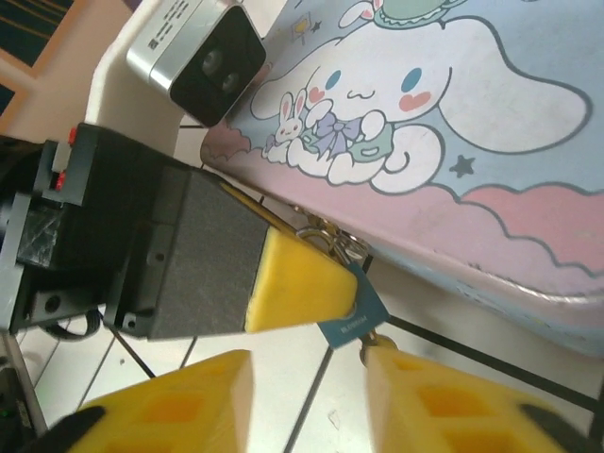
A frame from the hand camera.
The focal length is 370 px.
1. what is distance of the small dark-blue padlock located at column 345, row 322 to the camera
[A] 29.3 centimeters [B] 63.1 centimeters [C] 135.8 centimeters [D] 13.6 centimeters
D
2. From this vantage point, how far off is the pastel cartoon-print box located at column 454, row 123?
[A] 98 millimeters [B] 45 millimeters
A
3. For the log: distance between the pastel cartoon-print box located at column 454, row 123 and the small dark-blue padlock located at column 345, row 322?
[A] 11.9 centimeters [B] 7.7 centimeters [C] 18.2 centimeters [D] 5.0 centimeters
B
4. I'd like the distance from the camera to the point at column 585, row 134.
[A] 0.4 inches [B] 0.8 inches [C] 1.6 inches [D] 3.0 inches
D
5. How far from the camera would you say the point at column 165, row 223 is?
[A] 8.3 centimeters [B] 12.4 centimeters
B
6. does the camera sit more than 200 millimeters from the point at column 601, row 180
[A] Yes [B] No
B
